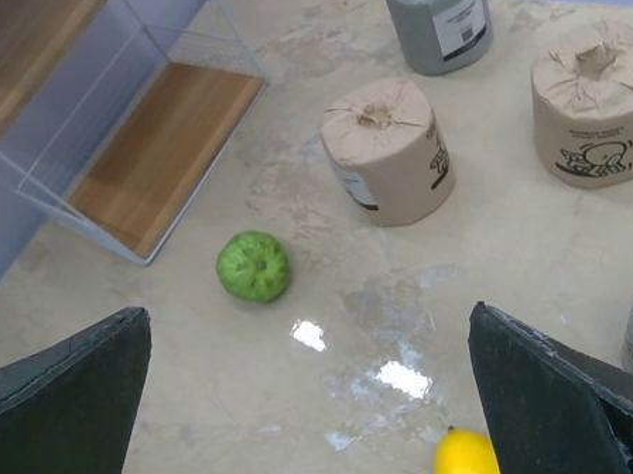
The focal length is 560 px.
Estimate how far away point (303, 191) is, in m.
0.652
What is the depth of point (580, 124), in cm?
44.8
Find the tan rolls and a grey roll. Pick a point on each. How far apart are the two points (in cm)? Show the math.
Tan rolls: at (386, 153), depth: about 49.4 cm
Grey roll: at (435, 0), depth: about 56.5 cm
Gap across the image: about 17.9 cm
Depth gap = 56.5 - 49.4 = 7.1 cm
Distance = sqrt(gap across the image^2 + depth gap^2) = sqrt(17.9^2 + 7.1^2) = 19.3 cm
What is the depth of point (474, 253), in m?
0.540
